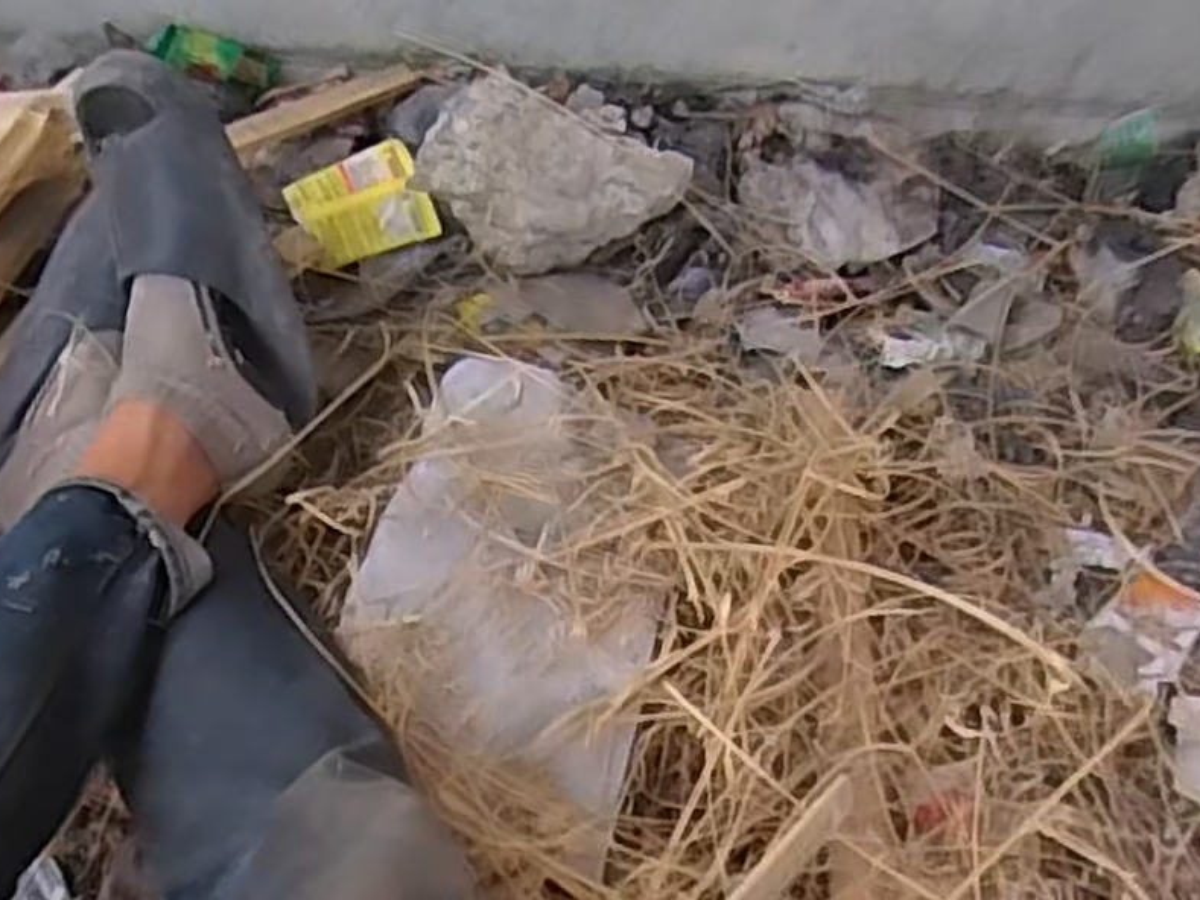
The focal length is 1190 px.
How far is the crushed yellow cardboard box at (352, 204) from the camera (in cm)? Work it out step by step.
Endpoints: (292, 218), (414, 162)
Actual span ≈ 12.4 cm
Apparent span = √((414 - 292)² + (218 - 162)²) = 134 px
Depth = focal length · actual span / apparent span = 1190 · 12.4 / 134 = 110.1 cm
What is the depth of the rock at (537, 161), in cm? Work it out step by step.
Endpoints: (440, 110), (668, 212)
Actual span ≈ 23.1 cm
Apparent span = √((668 - 440)² + (212 - 110)²) = 250 px
Depth = focal length · actual span / apparent span = 1190 · 23.1 / 250 = 110.0 cm
